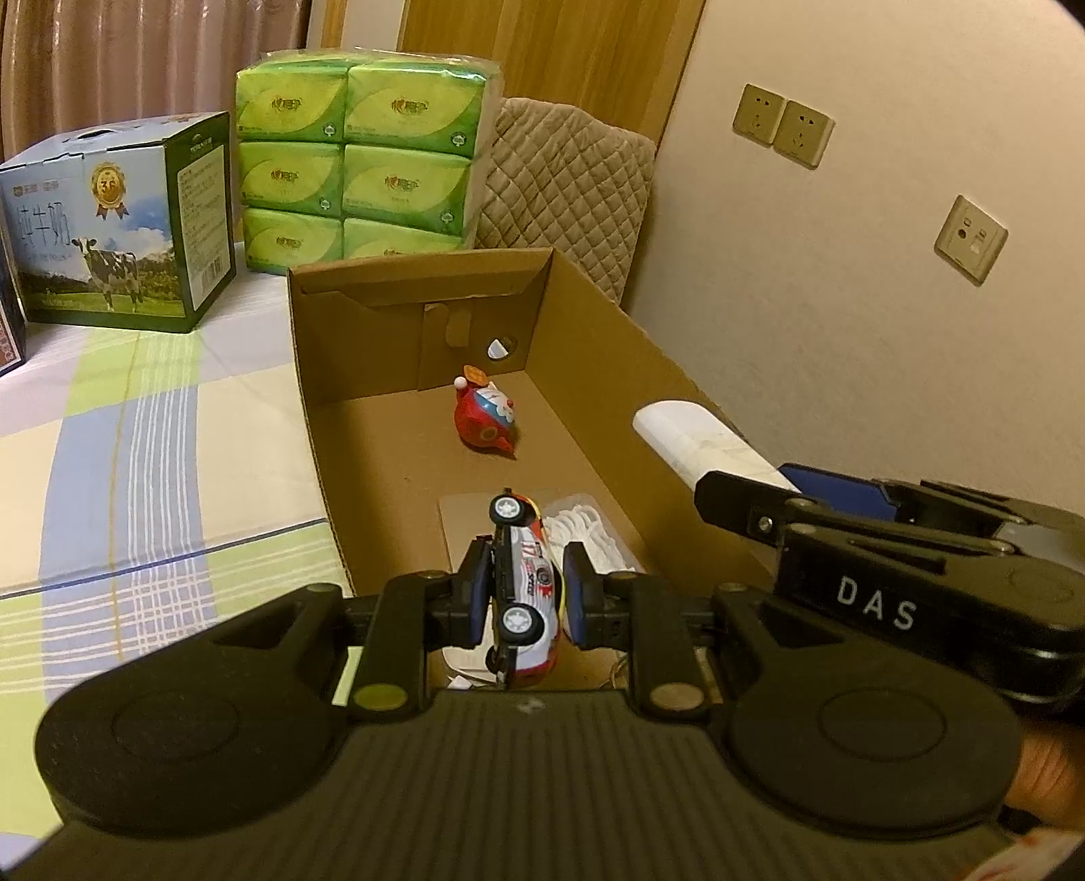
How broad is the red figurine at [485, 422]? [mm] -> 45 millimetres.
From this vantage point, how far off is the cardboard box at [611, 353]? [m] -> 0.354 metres.
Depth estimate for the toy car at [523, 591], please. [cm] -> 12.8 centimetres.
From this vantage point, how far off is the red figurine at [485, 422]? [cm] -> 36.6 centimetres.
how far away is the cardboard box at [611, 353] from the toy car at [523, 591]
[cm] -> 25.3 centimetres.
